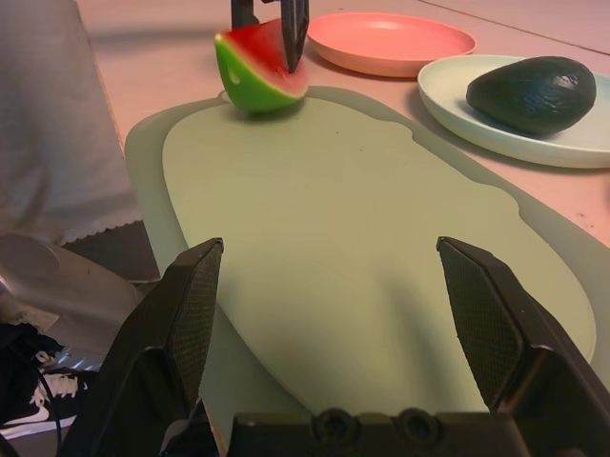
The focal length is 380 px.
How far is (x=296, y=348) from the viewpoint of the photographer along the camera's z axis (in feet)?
0.515

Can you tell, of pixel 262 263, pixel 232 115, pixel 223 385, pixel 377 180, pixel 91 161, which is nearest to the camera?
pixel 223 385

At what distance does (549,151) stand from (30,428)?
3.355 feet

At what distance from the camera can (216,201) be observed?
228 mm

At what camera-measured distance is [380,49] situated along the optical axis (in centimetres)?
43.7

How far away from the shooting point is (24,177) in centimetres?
113.5

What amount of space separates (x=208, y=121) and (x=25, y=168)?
1111 millimetres

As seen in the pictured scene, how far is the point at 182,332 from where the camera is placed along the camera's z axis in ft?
0.284

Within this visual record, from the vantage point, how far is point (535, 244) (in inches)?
8.26

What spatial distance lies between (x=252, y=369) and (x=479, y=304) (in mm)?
91

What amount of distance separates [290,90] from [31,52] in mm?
999

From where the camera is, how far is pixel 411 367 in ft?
0.501

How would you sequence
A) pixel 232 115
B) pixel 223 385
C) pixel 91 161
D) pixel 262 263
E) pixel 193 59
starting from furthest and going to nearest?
pixel 91 161 > pixel 193 59 > pixel 232 115 > pixel 262 263 > pixel 223 385

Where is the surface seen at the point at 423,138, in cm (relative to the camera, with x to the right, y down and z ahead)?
(9.8, -7.1, 29.6)

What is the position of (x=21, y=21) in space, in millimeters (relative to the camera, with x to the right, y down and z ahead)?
(-676, -503, 904)

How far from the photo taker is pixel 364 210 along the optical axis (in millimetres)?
227

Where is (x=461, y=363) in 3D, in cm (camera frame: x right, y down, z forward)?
(6.8, 5.7, 15.5)

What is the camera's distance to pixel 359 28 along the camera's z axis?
0.486 meters

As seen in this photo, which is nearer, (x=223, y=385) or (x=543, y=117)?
(x=223, y=385)

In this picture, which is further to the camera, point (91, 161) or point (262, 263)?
point (91, 161)

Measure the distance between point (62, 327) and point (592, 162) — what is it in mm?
567

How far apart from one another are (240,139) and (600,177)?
0.850 feet

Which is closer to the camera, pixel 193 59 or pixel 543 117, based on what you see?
pixel 543 117
